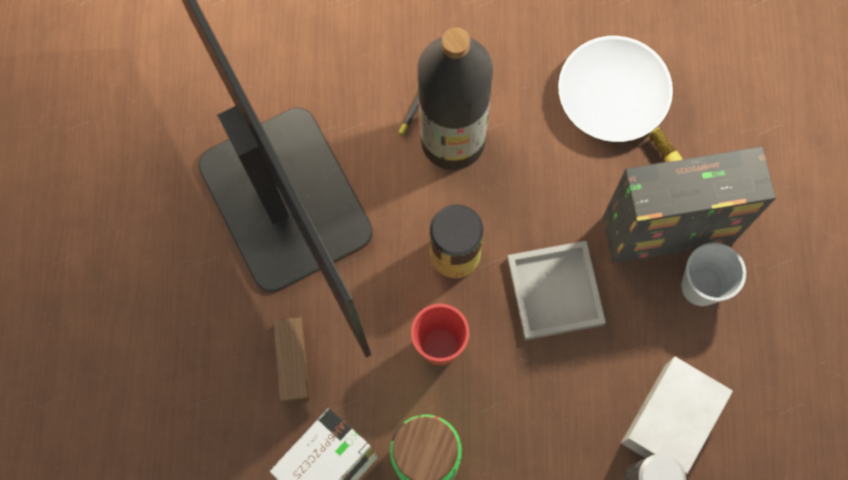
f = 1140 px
Input: Depth of the cup @ (440,333) from the viewer (m)? Digits only.
Output: 1.48
Input: how far is it the can @ (456,240) to the cup @ (440,333)
Use m. Digits only.
Output: 0.15
Input: Width across the can @ (456,240), please. Use m. Digits only.
Output: 0.06
Input: Roughly how far is the bottle @ (454,99) from the box @ (677,414) in the actual scene (m)? Digits only.
Output: 0.47
